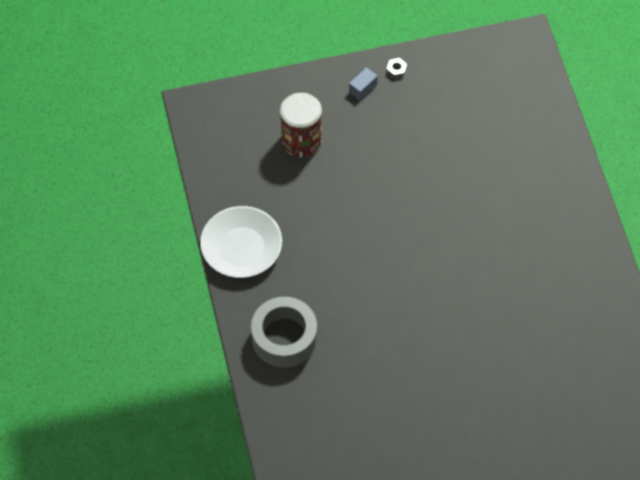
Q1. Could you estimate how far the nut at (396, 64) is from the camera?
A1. 3.67 metres.

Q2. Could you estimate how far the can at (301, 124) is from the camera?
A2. 3.48 metres.

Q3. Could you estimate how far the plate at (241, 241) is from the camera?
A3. 3.49 metres.

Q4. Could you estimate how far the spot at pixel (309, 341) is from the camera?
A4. 3.34 metres.

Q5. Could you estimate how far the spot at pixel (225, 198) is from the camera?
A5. 3.53 metres.

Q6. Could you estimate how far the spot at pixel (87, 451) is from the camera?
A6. 4.15 metres.

